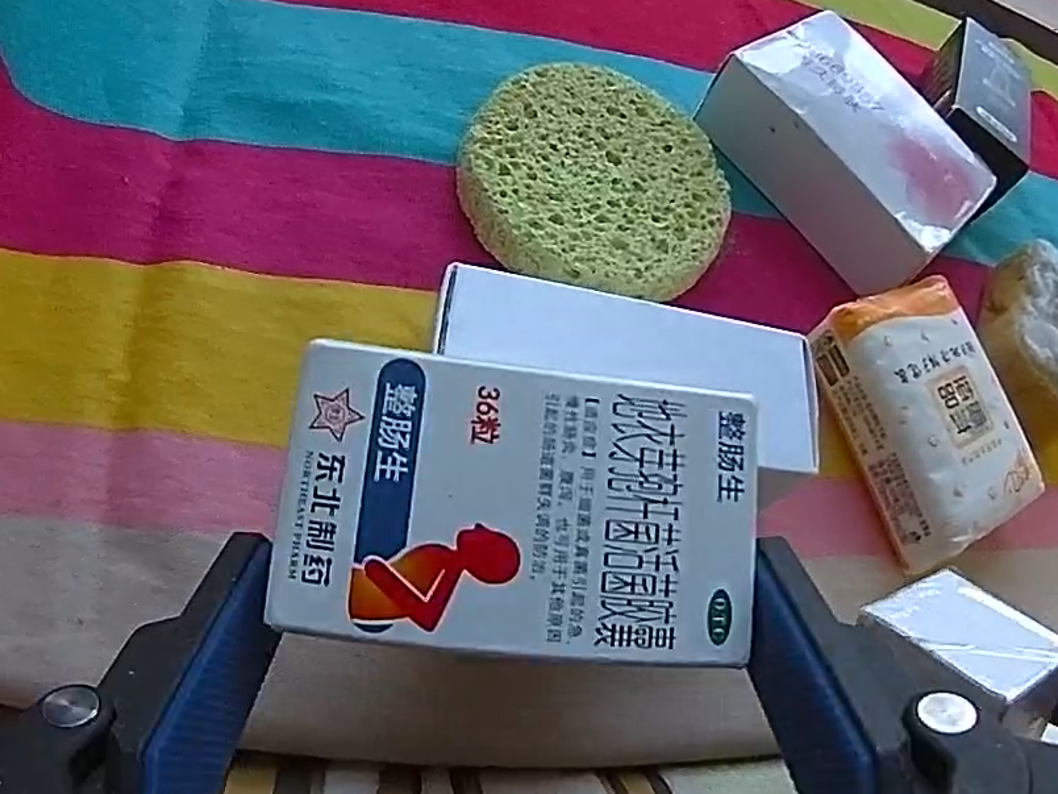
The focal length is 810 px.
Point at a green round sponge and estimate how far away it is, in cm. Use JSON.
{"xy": [587, 179], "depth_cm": 21.8}
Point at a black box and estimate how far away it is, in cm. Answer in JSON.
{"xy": [975, 78], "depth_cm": 26.3}
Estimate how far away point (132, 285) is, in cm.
18.7
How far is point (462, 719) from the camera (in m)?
0.161
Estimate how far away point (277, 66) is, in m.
0.230
